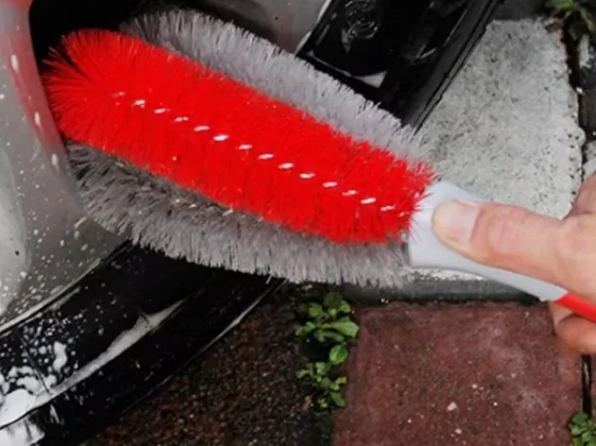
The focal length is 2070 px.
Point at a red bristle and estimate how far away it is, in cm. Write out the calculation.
Pixel: (229, 140)
Endpoints: (50, 66), (411, 214)
Size in pixels = √((411 - 50)² + (214 - 66)²) = 390 px
Actual size ≈ 13.3 cm
Depth = focal length · actual size / size in pixels = 2070 · 13.3 / 390 = 70.6 cm
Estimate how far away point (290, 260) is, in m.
0.731
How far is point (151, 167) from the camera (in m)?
0.716
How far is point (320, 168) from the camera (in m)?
0.696
